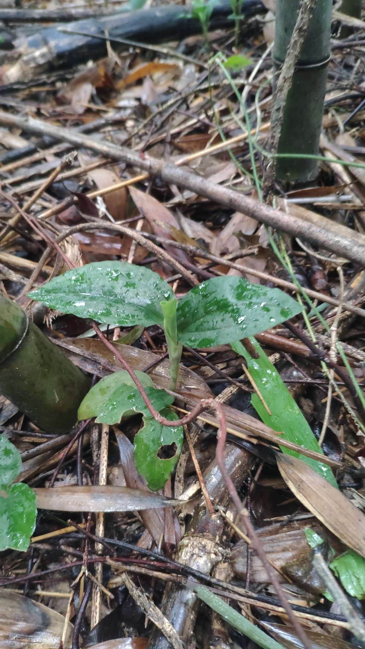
Question: How much is the width of the fallen dry leaf located at (99,499)?
Answer: 1.4 cm

Question: how far is it the dead bamboo leaf located at (136,361) to the fallen dry leaf located at (99,499)
Answer: 8.7 cm

Question: Which is closer to where the photo was taken from, the fallen dry leaf located at (99,499) or the dead bamboo leaf located at (136,361)?
Answer: The fallen dry leaf

